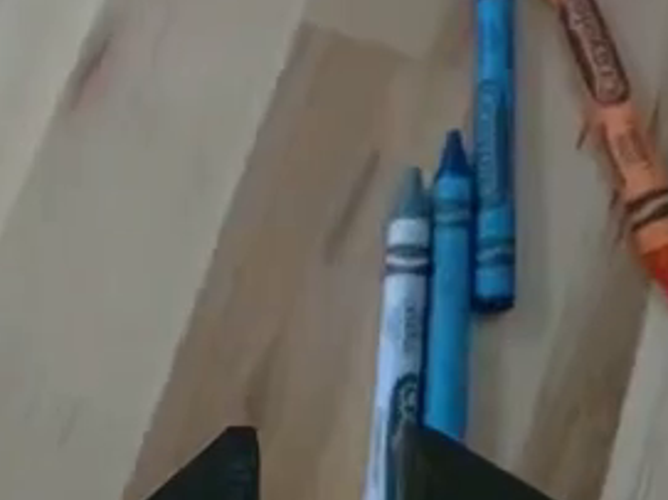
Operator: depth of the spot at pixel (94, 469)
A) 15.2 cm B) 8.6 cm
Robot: A
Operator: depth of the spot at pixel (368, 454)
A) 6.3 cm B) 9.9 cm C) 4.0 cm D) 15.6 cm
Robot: D
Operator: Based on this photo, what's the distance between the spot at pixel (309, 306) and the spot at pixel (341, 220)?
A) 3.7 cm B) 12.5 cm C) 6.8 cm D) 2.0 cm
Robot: D
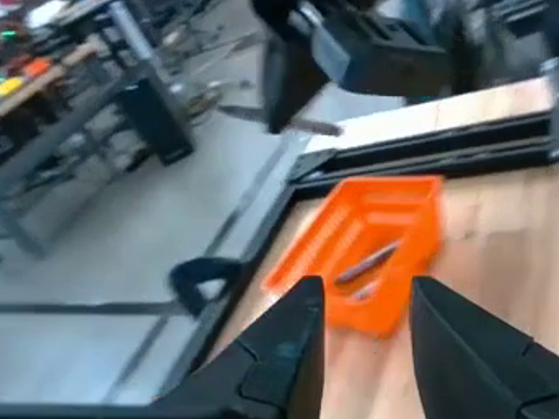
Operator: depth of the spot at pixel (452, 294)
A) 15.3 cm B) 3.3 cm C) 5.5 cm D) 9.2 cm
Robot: D
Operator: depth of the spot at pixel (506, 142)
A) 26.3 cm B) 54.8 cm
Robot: B
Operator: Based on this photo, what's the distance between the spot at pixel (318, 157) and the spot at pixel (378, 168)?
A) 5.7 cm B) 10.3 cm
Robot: B
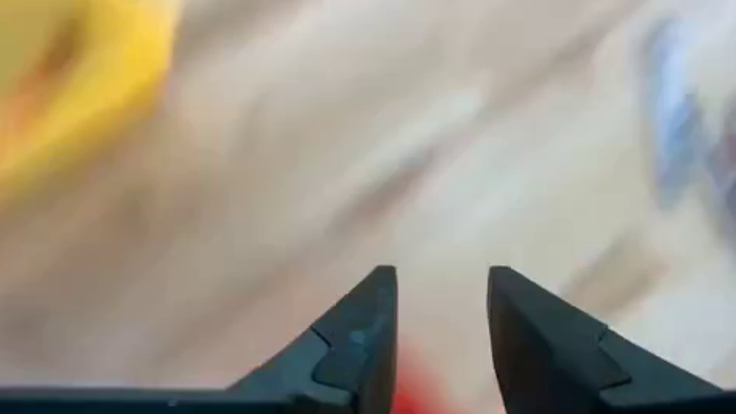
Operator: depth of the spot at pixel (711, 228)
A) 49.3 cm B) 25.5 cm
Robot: B
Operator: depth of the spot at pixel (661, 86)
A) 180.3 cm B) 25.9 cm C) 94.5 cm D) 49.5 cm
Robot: B
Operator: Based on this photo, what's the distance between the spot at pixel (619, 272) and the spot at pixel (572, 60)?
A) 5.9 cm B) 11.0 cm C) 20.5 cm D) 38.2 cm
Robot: B
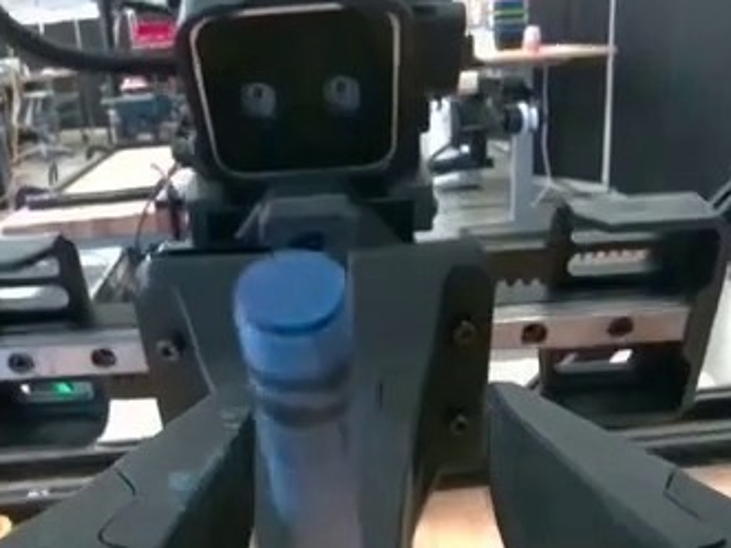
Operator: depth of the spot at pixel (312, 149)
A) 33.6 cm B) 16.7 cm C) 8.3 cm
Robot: B
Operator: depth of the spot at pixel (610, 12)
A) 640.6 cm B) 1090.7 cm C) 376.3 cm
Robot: C
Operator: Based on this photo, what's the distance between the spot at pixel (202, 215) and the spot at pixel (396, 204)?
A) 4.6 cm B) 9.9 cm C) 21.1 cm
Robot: A
